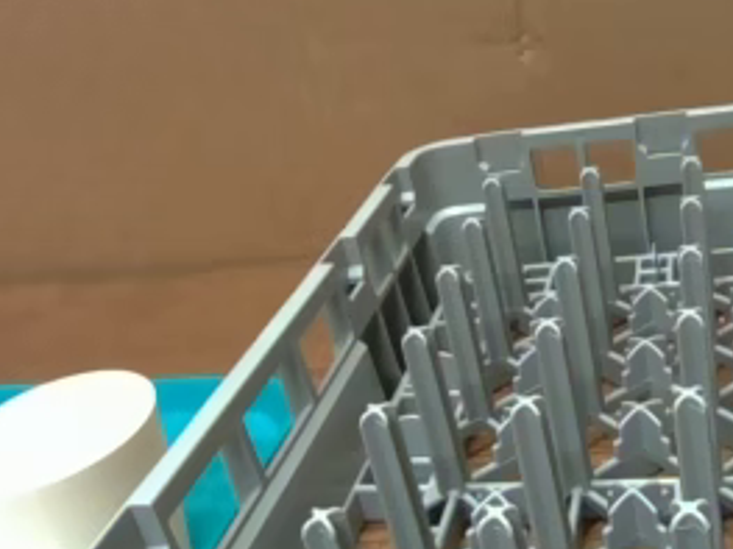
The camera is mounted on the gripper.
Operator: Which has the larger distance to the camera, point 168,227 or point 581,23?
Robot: Point 168,227
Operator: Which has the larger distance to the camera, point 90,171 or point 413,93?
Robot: Point 90,171
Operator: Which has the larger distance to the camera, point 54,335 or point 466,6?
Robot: Point 54,335
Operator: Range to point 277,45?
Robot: Roughly 63.5 cm
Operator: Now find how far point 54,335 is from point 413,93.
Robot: Roughly 31.3 cm
